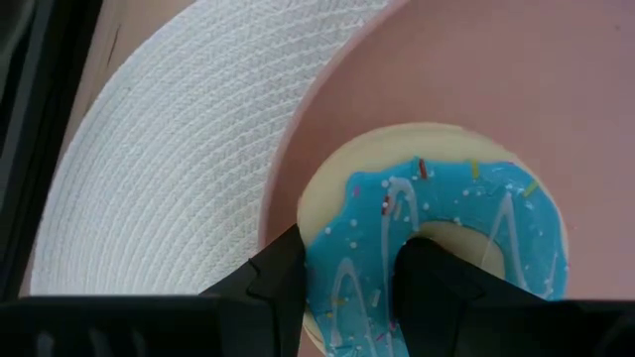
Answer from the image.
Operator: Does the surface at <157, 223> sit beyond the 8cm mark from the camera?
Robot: Yes.
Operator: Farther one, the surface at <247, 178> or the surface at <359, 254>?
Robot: The surface at <247, 178>.
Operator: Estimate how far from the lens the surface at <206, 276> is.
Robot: 14.2cm.
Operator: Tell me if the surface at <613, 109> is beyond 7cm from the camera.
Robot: Yes.
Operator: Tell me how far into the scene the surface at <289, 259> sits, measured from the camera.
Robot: 7.6cm.
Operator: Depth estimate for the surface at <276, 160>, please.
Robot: 12.0cm.
